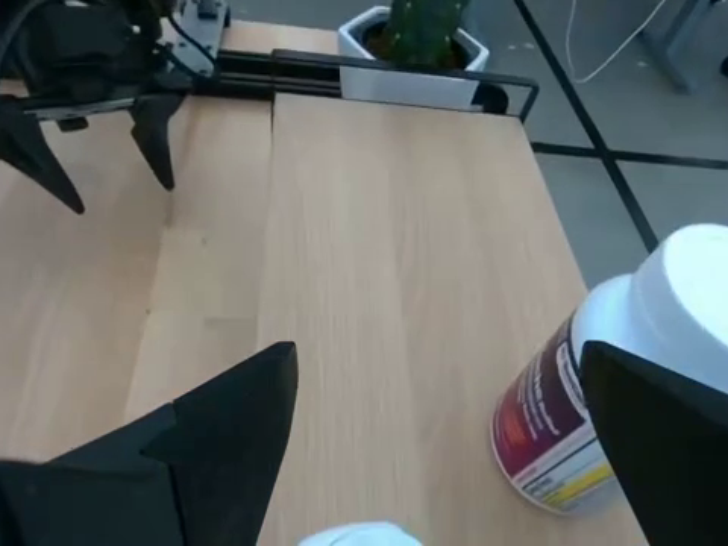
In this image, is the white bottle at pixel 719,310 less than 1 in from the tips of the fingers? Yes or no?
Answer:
no
